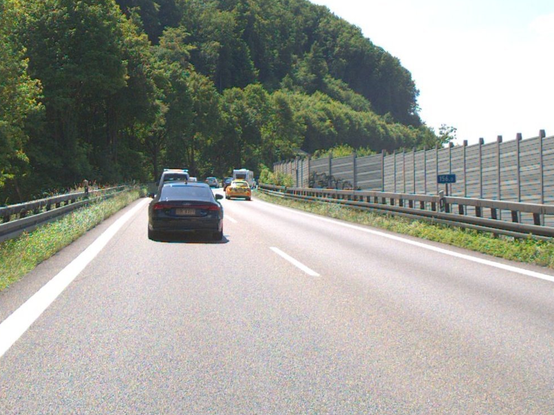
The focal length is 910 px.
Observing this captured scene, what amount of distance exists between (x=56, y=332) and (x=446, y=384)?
391 centimetres

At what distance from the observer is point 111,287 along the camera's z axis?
1266 cm

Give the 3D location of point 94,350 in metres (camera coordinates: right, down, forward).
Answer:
(-1.64, 1.23, 8.07)

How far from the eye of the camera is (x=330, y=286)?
13.5 m

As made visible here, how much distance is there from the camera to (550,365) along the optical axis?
316 inches

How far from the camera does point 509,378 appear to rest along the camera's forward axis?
24.5 ft

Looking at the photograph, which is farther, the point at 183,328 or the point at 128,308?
the point at 128,308

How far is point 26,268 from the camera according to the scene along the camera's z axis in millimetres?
14141

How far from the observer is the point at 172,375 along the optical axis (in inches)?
279

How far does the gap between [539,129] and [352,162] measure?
89.4 ft

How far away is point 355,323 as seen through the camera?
1008 centimetres

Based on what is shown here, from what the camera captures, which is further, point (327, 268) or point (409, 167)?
point (409, 167)

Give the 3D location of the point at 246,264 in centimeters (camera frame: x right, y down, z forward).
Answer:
(-56, 98, 1652)

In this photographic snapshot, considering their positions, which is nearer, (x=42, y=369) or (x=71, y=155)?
(x=42, y=369)

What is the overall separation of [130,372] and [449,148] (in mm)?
36136

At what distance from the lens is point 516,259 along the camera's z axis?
63.5ft

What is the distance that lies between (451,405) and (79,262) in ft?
35.7

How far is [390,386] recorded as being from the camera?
6.98 meters

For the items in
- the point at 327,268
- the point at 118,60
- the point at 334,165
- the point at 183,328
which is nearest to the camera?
the point at 183,328

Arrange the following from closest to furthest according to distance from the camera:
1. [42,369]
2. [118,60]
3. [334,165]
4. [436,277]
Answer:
[42,369] < [436,277] < [334,165] < [118,60]

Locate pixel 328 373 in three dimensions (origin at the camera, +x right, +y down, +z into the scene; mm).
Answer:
(404, 1274, 7410)

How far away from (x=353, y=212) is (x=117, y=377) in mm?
30170

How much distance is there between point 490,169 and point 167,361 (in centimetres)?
3082
